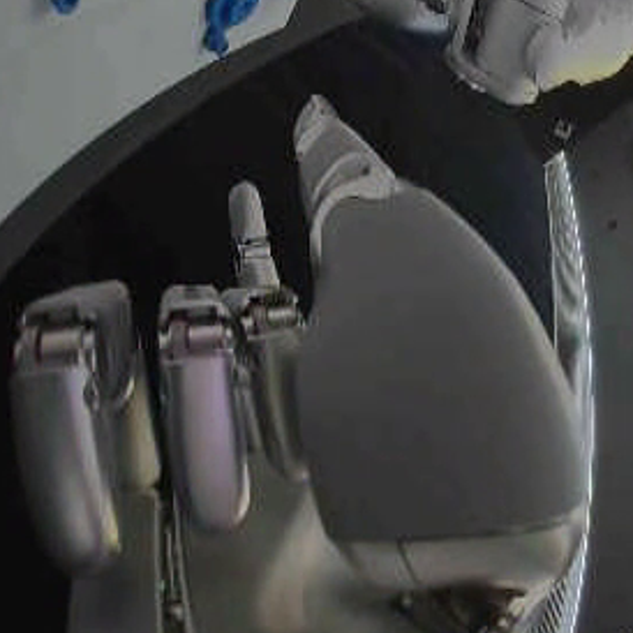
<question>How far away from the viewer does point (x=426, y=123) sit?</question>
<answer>1.238 m or so.</answer>
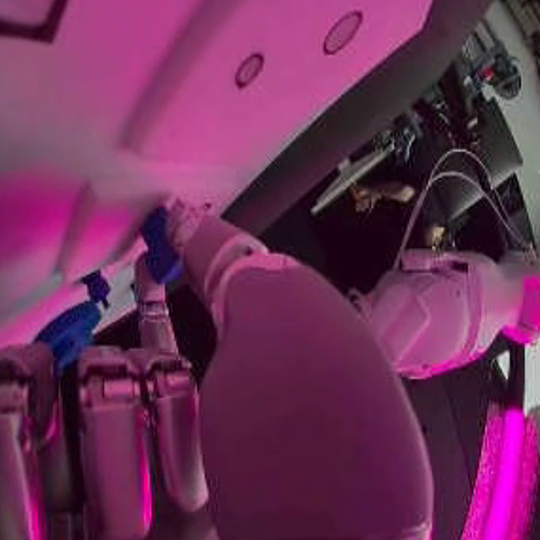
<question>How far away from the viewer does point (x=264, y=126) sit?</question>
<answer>0.136 m or so.</answer>
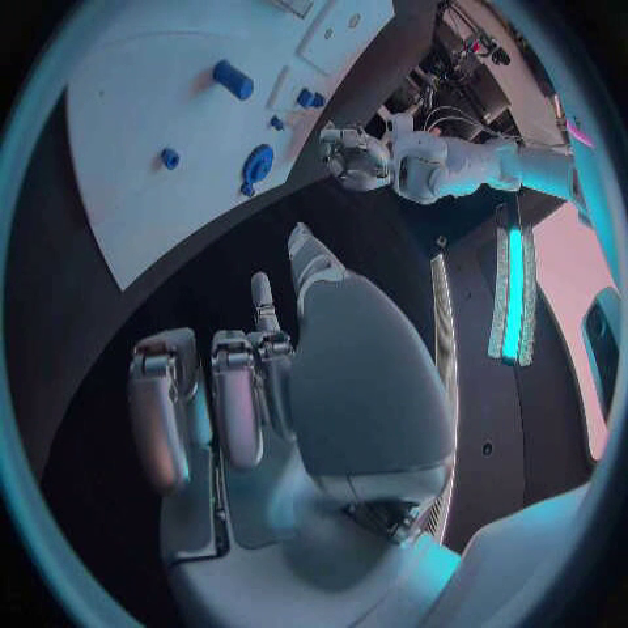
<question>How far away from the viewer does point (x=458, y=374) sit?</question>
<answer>1.291 m or so.</answer>
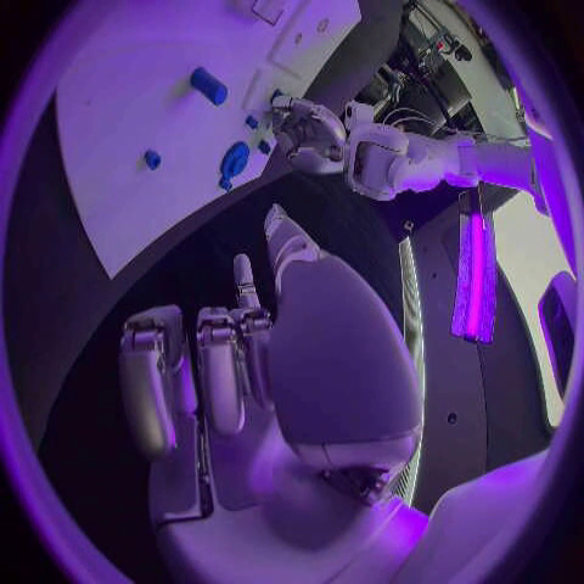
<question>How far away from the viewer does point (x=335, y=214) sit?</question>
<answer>1.433 m or so.</answer>
